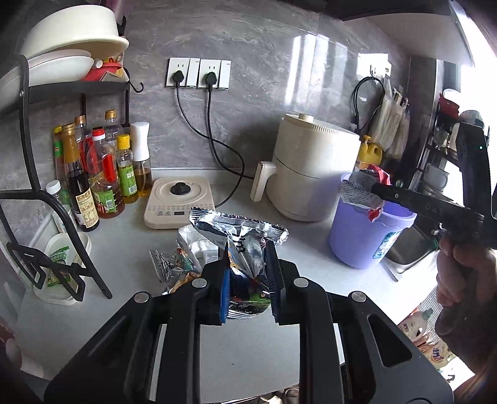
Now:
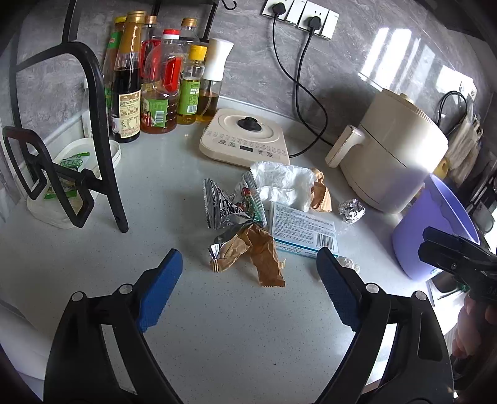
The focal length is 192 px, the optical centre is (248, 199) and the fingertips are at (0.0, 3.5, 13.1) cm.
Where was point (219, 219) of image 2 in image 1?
[165, 275]
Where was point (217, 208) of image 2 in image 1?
[162, 268]
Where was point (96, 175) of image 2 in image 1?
[80, 264]
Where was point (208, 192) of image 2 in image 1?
[154, 259]
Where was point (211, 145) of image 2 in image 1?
[153, 219]
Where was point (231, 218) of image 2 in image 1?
[172, 273]
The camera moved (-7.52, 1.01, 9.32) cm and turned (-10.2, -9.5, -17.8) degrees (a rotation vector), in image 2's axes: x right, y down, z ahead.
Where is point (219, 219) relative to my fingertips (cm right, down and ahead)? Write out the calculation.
In image 1: (165, 275)
Lens distortion: too large to triangulate
Estimated depth ~ 20.4 cm
Right of the camera = (x - centre x) * depth / focal length = (219 - 248) * 20.4 / 192 = -3.1 cm
Down from the camera = (y - centre y) * depth / focal length = (219 - 199) * 20.4 / 192 = 2.1 cm
From the fingertips = (right, down, depth) - fingertips = (-3.1, 2.1, 20.4) - (0.0, 3.5, 13.1) = (-3.1, -1.4, 7.3) cm
Is that point where the fingertips would close? no
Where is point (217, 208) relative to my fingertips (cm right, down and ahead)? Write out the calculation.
In image 1: (162, 268)
Lens distortion: too large to triangulate
Estimated depth ~ 21.0 cm
Right of the camera = (x - centre x) * depth / focal length = (217 - 248) * 21.0 / 192 = -3.4 cm
Down from the camera = (y - centre y) * depth / focal length = (208 - 199) * 21.0 / 192 = 1.0 cm
From the fingertips = (right, down, depth) - fingertips = (-3.4, 1.0, 21.0) - (0.0, 3.5, 13.1) = (-3.4, -2.5, 7.9) cm
Is that point where the fingertips would close? no
